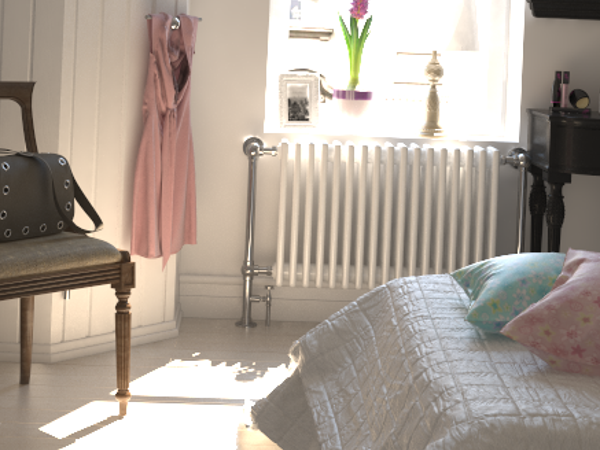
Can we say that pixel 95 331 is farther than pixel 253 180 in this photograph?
No

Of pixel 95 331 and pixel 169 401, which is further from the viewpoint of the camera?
pixel 95 331

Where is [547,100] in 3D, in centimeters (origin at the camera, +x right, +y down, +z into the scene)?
(92, -46, 451)

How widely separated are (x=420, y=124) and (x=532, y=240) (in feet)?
2.05

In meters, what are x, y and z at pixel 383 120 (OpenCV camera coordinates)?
(0.33, -0.41, 4.74)

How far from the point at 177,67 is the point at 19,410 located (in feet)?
4.23

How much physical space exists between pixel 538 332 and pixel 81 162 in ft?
6.79

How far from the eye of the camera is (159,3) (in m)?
4.03

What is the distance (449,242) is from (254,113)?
2.79 ft

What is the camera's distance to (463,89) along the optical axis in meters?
4.74

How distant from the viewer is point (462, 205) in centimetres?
448

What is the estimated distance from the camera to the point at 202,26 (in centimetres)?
442

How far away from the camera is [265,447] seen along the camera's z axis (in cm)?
326

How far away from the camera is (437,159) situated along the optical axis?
440 cm

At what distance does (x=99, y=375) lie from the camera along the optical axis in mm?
3818

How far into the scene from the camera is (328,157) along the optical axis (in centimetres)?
439

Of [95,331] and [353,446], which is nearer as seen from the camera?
[353,446]

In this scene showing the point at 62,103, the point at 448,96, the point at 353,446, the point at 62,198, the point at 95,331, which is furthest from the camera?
the point at 448,96

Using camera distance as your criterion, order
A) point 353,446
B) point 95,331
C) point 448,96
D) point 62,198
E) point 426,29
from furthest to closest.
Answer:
point 448,96 > point 426,29 > point 95,331 > point 62,198 > point 353,446

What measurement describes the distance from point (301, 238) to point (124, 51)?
104cm

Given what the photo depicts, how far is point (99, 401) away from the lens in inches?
141

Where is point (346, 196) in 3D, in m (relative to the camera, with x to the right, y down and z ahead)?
(0.17, -0.10, 4.38)

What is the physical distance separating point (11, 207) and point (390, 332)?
1147 mm
